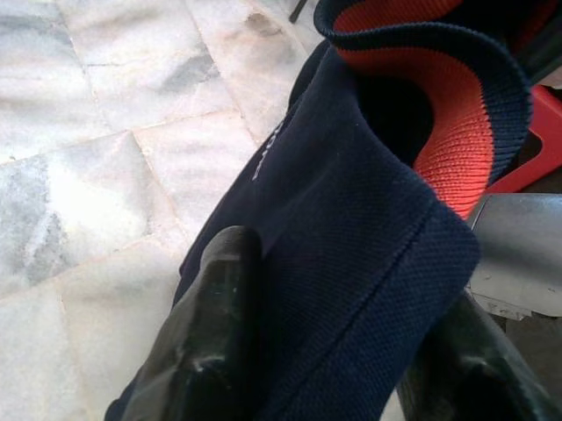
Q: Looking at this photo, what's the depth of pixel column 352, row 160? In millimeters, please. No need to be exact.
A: About 69 millimetres from the camera.
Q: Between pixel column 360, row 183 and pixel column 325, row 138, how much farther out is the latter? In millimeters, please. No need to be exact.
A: Approximately 21 millimetres.
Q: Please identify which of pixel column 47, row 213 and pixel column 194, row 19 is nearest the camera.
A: Pixel column 47, row 213 sits closer.
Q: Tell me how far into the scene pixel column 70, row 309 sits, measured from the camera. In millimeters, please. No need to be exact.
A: Somewhere near 650 millimetres.
